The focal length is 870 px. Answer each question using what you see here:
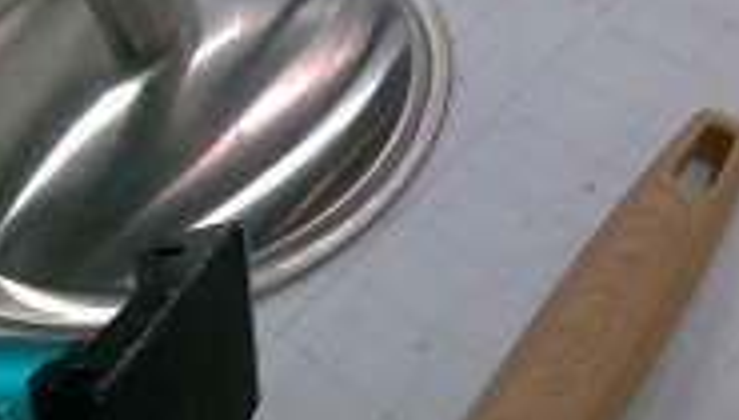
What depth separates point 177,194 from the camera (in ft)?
0.659

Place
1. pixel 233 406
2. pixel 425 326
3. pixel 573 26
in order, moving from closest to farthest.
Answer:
pixel 233 406
pixel 425 326
pixel 573 26

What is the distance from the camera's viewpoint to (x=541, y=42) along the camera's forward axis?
228mm

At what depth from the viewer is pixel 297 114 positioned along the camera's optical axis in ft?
0.699

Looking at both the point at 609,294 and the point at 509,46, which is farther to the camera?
the point at 509,46

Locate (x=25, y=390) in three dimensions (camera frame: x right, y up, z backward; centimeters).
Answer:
(-3.0, -1.6, -7.8)

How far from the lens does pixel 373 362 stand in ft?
0.579

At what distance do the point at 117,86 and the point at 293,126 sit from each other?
0.045m

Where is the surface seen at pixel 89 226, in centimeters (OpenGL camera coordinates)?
(-6.1, -0.4, -19.8)

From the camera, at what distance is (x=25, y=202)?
20.6cm

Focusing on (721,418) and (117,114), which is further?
(117,114)

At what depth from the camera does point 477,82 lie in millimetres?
222

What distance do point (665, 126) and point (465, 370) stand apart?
0.081 meters

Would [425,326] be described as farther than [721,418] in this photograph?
Yes

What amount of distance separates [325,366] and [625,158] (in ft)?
0.279

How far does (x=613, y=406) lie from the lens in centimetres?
14.9

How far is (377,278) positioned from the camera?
190 millimetres

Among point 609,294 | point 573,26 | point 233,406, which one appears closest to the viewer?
point 233,406

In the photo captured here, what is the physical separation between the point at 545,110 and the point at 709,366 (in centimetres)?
7.7

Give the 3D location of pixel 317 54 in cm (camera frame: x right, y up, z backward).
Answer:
(-1.3, 3.9, -22.4)

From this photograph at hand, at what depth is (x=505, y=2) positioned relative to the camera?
240mm

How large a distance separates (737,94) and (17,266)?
0.568ft

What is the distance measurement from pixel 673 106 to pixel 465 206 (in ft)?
0.194
